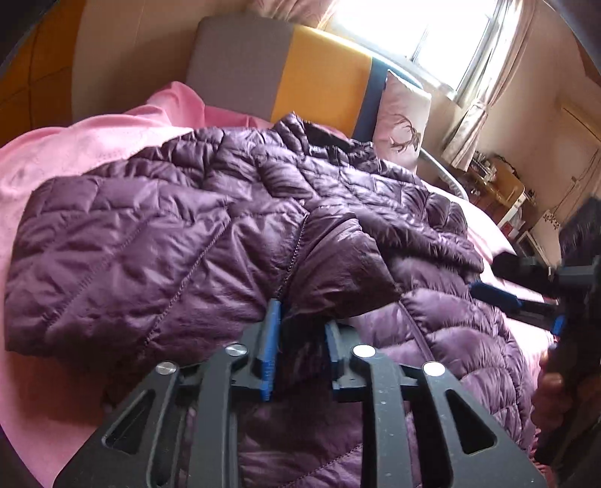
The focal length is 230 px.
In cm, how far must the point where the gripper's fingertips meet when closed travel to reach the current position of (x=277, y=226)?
6.6

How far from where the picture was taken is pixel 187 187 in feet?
0.606

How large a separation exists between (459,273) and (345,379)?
0.772 feet

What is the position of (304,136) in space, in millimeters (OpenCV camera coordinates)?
(7, -171, 320)

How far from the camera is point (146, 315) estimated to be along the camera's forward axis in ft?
0.365

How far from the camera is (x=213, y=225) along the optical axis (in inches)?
6.47

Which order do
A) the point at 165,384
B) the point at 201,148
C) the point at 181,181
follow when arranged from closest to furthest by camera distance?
1. the point at 165,384
2. the point at 181,181
3. the point at 201,148

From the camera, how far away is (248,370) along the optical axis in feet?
0.244

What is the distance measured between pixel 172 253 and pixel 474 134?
1.956m

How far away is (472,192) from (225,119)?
2.006 meters

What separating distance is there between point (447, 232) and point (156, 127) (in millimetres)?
499

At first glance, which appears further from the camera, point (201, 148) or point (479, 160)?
point (479, 160)

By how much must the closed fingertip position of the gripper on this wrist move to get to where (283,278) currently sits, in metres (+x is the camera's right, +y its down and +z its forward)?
(-0.009, -0.018, 0.008)

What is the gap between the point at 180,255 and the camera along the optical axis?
14.1cm

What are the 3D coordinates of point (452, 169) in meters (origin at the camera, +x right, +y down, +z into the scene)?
(1.330, -0.704, 1.619)

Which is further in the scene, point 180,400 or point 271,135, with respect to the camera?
point 271,135

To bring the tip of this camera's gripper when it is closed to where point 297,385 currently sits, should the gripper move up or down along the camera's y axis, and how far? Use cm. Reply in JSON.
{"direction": "down", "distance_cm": 3.7}

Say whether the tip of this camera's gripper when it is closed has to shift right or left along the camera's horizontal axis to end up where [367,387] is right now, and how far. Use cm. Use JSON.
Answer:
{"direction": "right", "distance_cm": 2.2}

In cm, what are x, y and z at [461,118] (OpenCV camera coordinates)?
(125.8, -102.9, 126.5)

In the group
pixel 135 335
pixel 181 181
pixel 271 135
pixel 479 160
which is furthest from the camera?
pixel 479 160

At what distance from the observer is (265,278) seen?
0.141 meters

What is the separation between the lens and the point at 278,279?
139mm

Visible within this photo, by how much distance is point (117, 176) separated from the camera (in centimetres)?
16.8

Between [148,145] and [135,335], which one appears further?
[148,145]

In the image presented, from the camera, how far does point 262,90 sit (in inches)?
28.90

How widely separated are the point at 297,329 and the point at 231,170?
0.564ft

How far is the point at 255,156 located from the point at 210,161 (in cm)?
5.1
